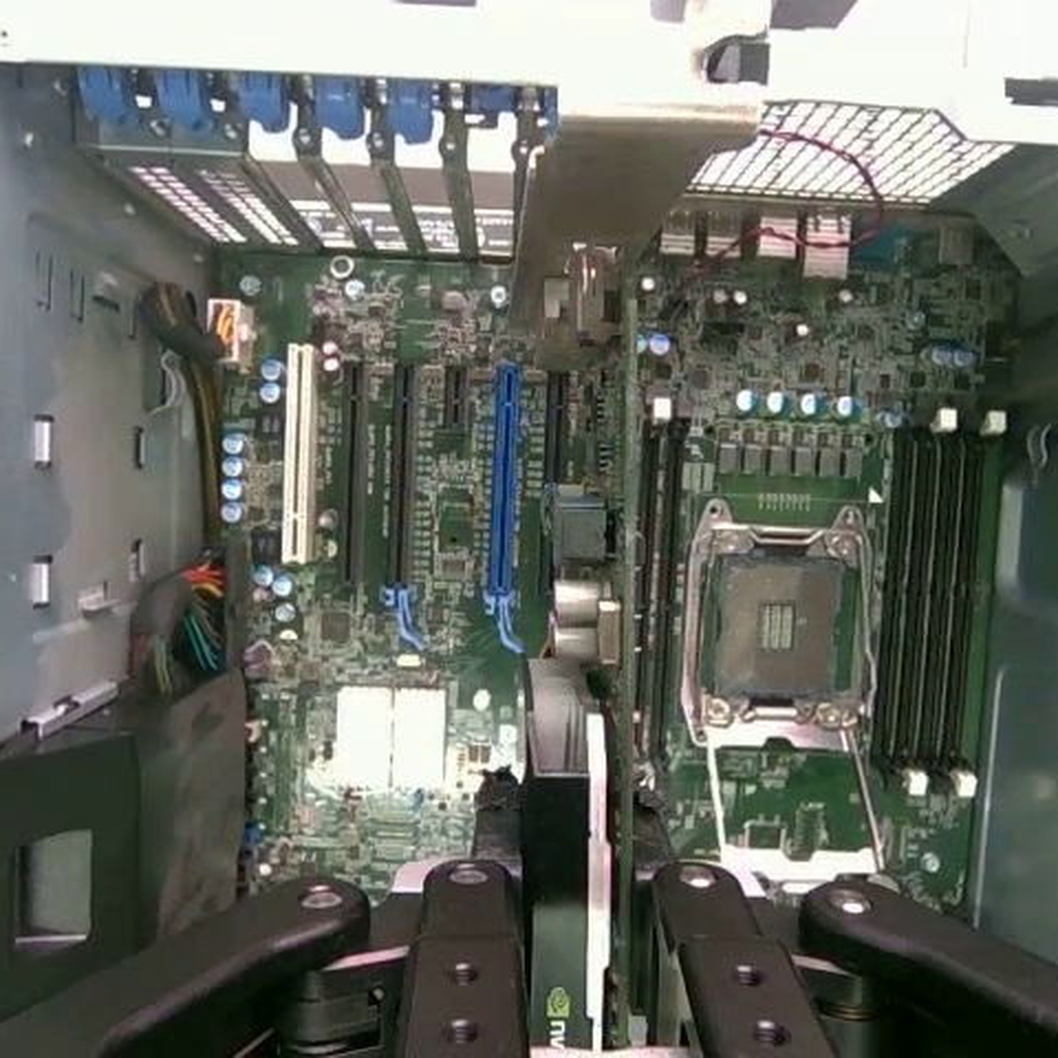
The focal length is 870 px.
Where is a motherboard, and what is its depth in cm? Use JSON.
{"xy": [450, 512], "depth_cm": 35.7}
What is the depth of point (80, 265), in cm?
25.0
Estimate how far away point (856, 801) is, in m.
0.367
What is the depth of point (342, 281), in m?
0.351
